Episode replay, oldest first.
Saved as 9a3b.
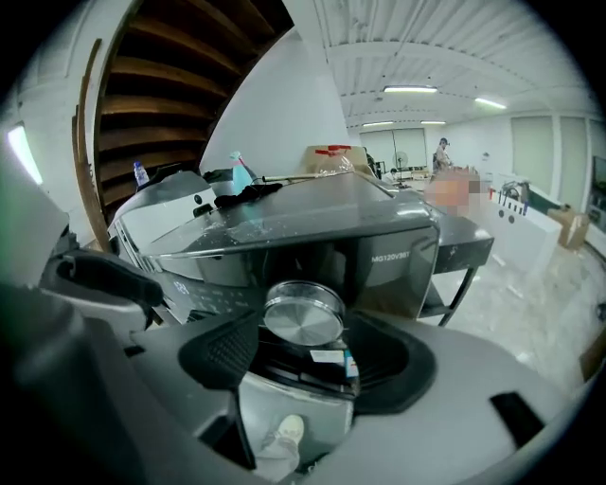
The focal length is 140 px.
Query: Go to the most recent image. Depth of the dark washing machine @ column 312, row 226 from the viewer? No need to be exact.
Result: 101 mm
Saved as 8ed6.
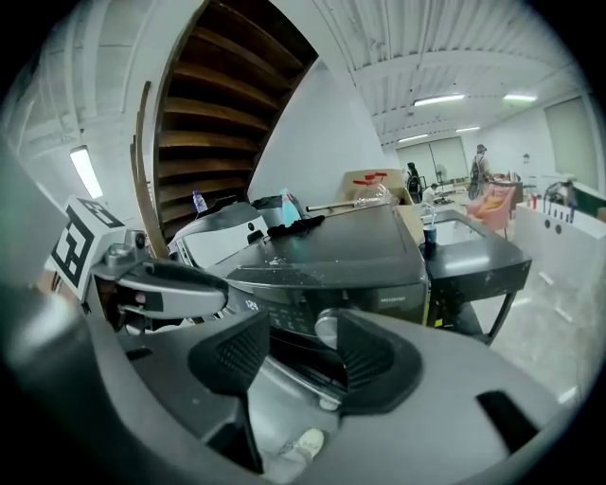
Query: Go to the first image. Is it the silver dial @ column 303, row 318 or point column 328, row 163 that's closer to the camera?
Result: the silver dial @ column 303, row 318
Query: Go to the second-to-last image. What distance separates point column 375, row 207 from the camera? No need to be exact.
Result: 106 mm
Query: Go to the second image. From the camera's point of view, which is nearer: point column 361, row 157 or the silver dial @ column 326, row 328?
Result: the silver dial @ column 326, row 328
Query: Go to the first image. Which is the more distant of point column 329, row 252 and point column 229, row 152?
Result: point column 229, row 152
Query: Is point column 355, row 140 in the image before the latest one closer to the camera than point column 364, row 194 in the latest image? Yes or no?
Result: no
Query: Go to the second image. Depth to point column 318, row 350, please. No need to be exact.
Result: 208 mm
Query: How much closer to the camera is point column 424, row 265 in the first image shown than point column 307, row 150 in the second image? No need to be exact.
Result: 1366 mm
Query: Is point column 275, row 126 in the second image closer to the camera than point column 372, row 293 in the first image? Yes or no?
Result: no
